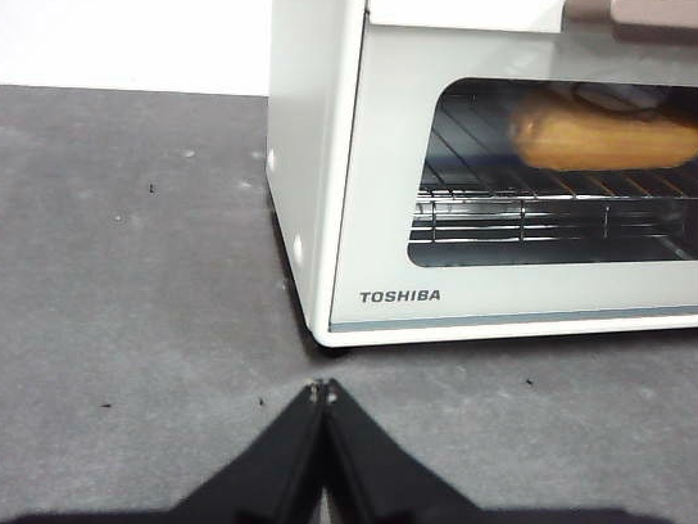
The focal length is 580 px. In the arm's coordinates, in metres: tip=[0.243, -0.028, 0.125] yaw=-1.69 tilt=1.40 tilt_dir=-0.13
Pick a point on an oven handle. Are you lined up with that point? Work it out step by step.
Oven handle: pixel (639, 16)
Going straight down, the gripper lands: below the image
Gap right in the image ≈ 0.097 m
Gap up in the image ≈ 0.121 m
Image right, in the arm's axes = (cos(yaw), sin(yaw)) = (cos(-1.69), sin(-1.69)) = (-0.119, -0.993)
Image up, in the arm's axes = (-sin(yaw), cos(yaw)) = (0.993, -0.119)
Move = gap right · image right + gap up · image up = 0.097 · (-0.119, -0.993) + 0.121 · (0.993, -0.119) = (0.109, -0.111) m
New position = tip + move = (0.243, -0.028) + (0.109, -0.111) = (0.352, -0.139) m
Length of the move = √(0.109² + (-0.111)²) = 0.156 m
Lined up (within 0.02 m)? 0.156 ≥ 0.02, so no
